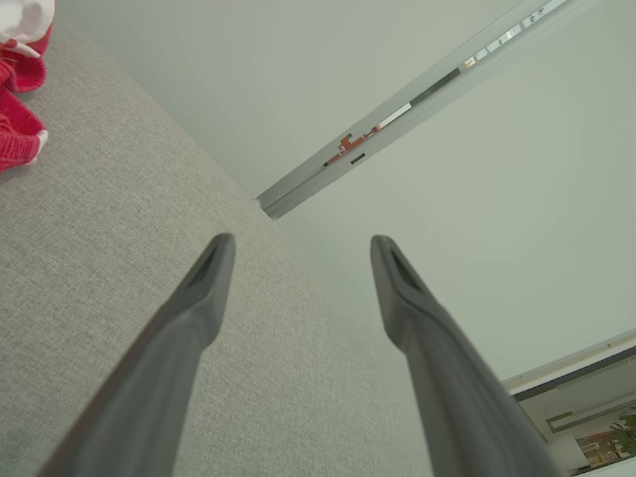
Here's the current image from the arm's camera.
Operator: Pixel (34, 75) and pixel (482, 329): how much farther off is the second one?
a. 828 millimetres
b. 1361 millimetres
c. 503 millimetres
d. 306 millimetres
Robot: a.
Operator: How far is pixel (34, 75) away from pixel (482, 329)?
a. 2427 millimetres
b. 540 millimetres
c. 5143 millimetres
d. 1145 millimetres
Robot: d.
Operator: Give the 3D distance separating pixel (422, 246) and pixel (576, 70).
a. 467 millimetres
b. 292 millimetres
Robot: a.
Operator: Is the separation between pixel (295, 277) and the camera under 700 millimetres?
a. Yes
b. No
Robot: a.
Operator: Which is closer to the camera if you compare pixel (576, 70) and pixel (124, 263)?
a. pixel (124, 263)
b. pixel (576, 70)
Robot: a.
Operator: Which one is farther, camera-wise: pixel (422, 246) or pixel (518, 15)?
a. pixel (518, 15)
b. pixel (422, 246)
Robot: b.
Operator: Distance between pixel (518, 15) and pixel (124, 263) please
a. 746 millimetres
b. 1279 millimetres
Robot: a.
